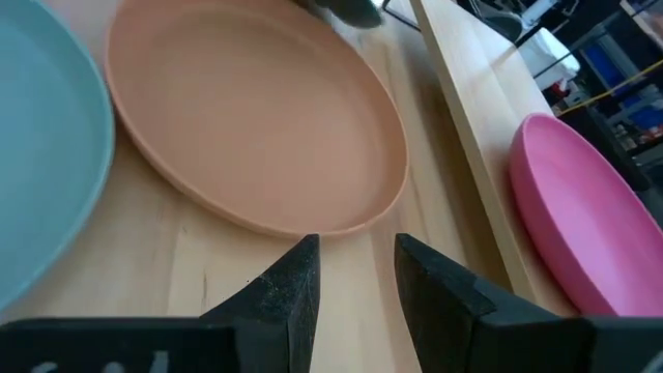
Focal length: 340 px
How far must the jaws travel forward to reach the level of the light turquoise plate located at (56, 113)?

Looks like 4.9 cm.

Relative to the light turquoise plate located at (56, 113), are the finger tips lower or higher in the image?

In the image, the finger tips appear lower than the light turquoise plate located at (56, 113).

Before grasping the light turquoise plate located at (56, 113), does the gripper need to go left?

yes

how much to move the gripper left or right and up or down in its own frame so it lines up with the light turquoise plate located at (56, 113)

Go 12.8 cm left and 3.6 cm up.

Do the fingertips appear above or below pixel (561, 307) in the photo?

In the photo, the fingertips are above pixel (561, 307).

